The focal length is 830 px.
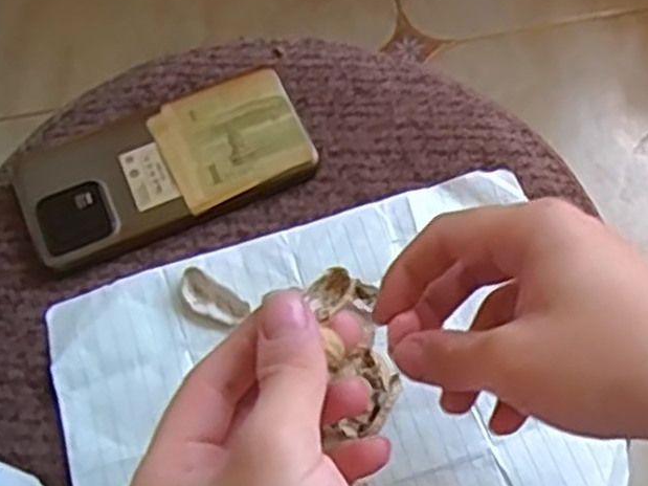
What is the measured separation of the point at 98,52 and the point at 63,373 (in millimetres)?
626

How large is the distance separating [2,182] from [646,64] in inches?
28.07

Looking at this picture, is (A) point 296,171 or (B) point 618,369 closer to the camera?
(B) point 618,369

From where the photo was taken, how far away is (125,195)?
43.6cm

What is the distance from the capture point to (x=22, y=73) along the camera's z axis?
0.949 m

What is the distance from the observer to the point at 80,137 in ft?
1.499

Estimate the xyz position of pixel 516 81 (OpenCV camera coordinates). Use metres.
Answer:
(0.212, -0.178, 0.908)

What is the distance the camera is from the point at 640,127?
87.6 cm

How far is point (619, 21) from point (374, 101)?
1.915ft

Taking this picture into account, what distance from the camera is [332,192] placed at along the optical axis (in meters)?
0.440

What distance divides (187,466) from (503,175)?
0.248m

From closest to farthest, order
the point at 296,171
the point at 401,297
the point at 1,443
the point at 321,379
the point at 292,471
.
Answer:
the point at 292,471 → the point at 321,379 → the point at 401,297 → the point at 1,443 → the point at 296,171

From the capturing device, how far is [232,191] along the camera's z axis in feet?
1.423

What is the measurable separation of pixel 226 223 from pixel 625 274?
230 mm

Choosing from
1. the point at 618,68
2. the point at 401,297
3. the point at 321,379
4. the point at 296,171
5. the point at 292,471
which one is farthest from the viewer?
the point at 618,68

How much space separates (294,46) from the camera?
0.484 meters

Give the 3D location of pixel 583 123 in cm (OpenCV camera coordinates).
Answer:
(28.1, -13.0, 88.7)

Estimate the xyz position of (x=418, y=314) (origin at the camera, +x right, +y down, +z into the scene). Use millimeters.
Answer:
(38, 29, 328)

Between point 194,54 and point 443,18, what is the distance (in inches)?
20.96

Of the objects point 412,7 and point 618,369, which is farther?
point 412,7

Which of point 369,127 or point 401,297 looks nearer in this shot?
point 401,297

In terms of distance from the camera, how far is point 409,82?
1.535 ft

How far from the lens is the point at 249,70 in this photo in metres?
0.474
